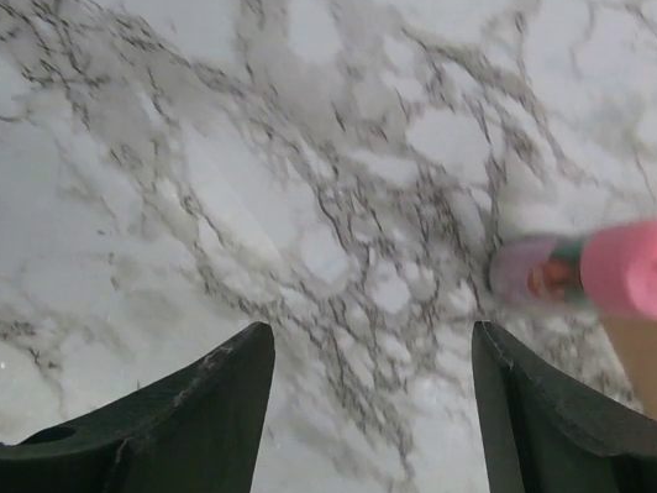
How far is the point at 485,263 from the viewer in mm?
317

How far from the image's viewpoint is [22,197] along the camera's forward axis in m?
0.276

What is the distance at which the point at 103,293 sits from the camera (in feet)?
0.917

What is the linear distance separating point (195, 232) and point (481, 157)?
0.171 metres

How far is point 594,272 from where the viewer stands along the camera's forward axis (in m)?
0.215

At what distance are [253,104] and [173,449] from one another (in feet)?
0.796

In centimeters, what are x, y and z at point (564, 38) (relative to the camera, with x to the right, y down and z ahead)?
(15.4, -13.6, 33.6)

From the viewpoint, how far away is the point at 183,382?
0.336 feet

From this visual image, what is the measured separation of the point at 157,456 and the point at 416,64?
287 mm

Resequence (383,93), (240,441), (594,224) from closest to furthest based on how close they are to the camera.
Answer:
(240,441)
(383,93)
(594,224)

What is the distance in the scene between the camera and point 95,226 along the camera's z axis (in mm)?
281

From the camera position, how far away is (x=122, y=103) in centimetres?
28.7

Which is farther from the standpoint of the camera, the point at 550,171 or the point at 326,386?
the point at 550,171

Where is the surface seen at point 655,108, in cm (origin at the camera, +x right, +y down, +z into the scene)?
(22.6, -9.7, 34.6)

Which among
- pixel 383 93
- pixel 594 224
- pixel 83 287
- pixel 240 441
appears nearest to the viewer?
pixel 240 441

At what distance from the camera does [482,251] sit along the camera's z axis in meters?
0.317

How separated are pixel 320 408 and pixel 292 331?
4.5 centimetres

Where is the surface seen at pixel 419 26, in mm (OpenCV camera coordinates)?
(55, -131, 318)

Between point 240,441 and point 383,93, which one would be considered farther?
point 383,93

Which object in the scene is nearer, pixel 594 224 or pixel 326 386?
pixel 326 386

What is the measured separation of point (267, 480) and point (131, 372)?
0.090 metres

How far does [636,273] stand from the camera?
7.68 inches
